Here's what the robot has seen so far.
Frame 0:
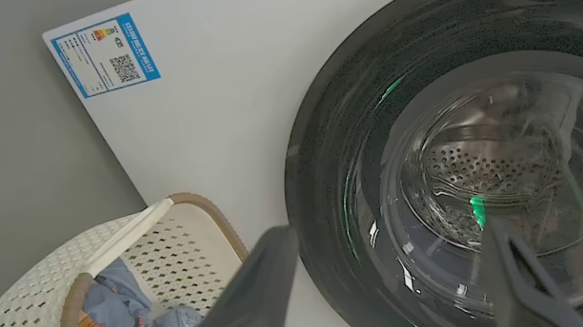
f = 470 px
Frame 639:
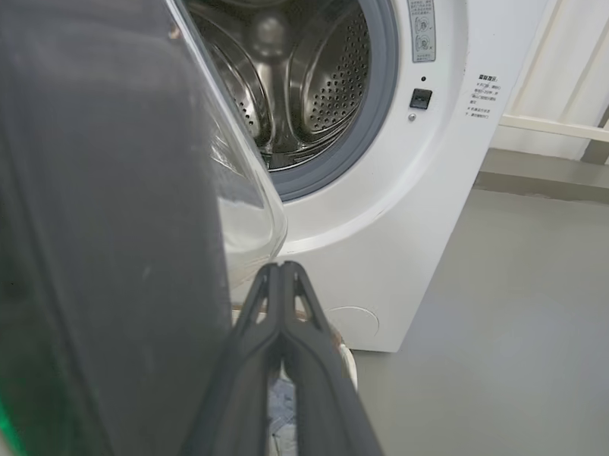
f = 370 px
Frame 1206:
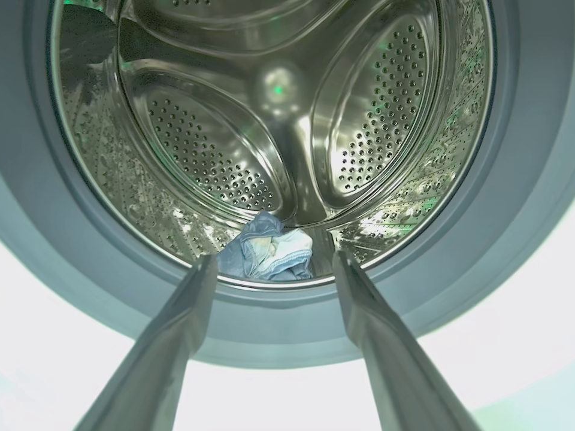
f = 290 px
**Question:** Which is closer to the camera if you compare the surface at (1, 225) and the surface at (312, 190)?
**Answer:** the surface at (1, 225)

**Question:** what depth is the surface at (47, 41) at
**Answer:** around 16.5 cm

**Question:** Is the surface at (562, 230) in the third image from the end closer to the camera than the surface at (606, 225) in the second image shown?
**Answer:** yes

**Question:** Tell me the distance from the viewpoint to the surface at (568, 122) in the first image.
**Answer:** around 41.3 cm

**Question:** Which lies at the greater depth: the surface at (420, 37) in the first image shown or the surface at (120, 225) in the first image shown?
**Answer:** the surface at (120, 225) in the first image shown

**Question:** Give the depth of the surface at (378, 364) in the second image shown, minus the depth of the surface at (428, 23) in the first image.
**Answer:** 30.1 cm

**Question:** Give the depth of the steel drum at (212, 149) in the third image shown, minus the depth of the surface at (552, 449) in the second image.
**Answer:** -11.3 cm

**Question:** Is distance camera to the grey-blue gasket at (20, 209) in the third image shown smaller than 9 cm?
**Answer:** no

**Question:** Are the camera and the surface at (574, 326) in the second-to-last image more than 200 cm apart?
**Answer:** no

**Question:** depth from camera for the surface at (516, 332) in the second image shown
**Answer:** around 76.5 cm

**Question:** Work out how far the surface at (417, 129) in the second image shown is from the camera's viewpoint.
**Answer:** around 43.8 cm

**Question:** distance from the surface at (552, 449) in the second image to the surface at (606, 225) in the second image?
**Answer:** around 90.6 cm

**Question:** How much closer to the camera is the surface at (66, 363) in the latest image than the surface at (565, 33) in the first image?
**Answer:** 14.1 cm

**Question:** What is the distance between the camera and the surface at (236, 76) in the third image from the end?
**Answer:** around 46.9 cm

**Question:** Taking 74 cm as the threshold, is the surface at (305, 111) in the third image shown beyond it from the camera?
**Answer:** no

